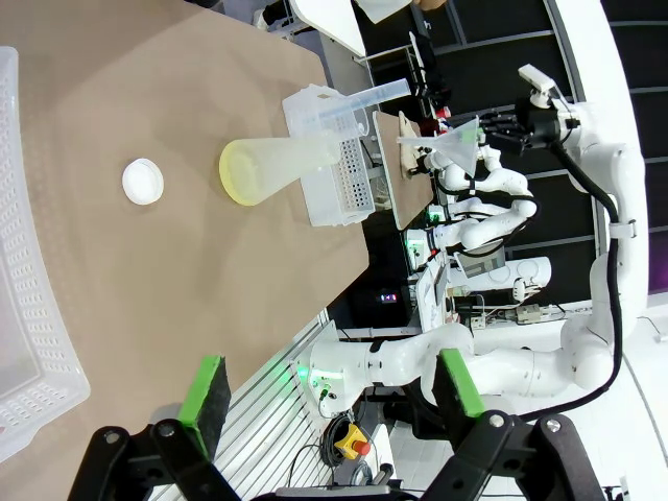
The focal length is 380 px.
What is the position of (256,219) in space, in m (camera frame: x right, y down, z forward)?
(-0.122, -0.060, 0.596)

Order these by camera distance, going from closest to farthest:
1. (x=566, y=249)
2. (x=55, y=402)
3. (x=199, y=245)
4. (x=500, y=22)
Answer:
(x=55, y=402) < (x=199, y=245) < (x=500, y=22) < (x=566, y=249)

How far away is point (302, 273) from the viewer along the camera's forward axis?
0.706 metres

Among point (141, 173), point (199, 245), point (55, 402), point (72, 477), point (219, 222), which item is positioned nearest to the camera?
point (55, 402)

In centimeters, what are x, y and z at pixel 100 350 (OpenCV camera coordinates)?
(-23.3, 9.3, 32.3)

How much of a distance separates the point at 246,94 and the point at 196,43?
0.137 m

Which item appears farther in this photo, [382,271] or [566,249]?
[566,249]

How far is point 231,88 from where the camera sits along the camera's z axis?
0.570 meters

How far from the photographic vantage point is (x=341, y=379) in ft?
2.890

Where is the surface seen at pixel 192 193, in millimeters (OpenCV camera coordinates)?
(-185, -84, 473)

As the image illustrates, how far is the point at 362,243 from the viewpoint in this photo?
992mm

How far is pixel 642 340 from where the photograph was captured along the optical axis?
338.4 centimetres

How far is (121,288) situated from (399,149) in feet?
6.097

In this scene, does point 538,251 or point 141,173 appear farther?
point 538,251

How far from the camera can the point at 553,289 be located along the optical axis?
4647mm

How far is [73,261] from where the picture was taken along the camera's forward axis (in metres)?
0.308

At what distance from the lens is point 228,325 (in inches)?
19.82

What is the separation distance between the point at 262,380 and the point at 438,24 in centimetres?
496.5

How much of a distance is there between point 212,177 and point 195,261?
0.417 feet

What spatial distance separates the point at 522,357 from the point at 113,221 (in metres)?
0.787

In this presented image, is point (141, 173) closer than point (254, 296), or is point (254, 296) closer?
point (141, 173)

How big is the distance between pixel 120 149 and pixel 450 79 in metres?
4.909

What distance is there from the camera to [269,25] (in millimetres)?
2204
